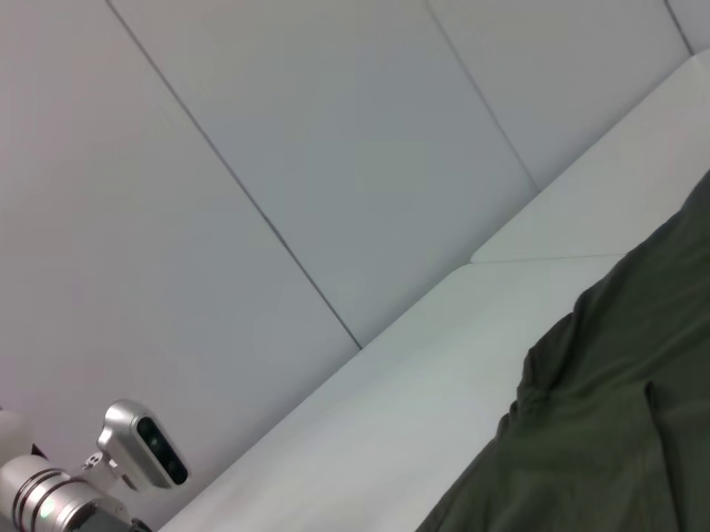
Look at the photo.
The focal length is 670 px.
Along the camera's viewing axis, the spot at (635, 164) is 90.1 cm out.
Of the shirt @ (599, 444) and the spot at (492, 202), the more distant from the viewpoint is the spot at (492, 202).
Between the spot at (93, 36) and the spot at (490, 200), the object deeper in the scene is the spot at (490, 200).
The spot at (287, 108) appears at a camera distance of 92.3 cm.
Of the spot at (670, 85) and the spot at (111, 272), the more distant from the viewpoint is the spot at (670, 85).
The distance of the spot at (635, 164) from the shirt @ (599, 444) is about 55.1 cm.
